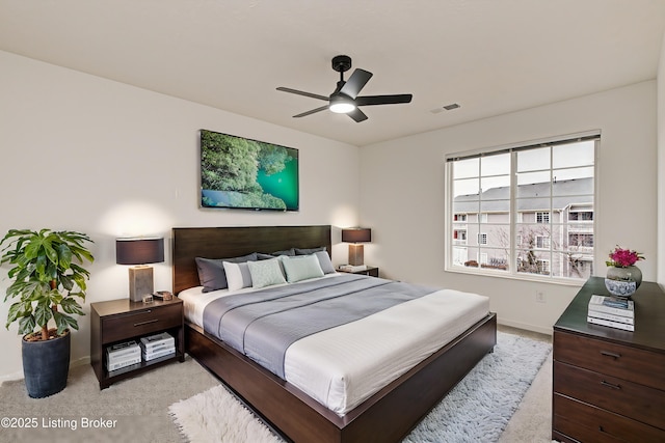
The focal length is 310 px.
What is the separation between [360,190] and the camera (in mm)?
5746

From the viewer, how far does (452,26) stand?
220 centimetres

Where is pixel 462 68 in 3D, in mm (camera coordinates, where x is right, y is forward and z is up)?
(1172, 2814, 1373)

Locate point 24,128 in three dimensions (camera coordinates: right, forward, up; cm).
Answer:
(-260, 264, 79)

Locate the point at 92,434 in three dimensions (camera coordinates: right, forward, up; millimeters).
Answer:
(-1531, 2002, -1362)

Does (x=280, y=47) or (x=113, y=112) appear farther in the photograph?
(x=113, y=112)

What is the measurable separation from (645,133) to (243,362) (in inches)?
169

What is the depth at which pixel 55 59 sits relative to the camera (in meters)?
2.67

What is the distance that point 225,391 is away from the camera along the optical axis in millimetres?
2475

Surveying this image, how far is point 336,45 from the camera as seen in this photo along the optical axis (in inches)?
95.2

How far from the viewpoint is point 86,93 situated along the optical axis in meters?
2.92

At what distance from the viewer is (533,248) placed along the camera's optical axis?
3.92 metres

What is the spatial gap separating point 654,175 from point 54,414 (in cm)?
548

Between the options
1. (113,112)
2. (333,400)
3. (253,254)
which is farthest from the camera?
(253,254)

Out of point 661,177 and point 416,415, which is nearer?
point 416,415

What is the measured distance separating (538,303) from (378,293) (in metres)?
2.09

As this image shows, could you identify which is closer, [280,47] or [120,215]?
[280,47]

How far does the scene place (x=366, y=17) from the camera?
2094 mm

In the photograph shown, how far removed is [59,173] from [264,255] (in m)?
2.16

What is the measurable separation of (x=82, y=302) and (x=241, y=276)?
1.44 metres

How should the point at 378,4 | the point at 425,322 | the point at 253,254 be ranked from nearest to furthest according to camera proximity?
the point at 378,4 → the point at 425,322 → the point at 253,254

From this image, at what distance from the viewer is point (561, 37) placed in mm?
2344

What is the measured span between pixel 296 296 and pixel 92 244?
1.98m
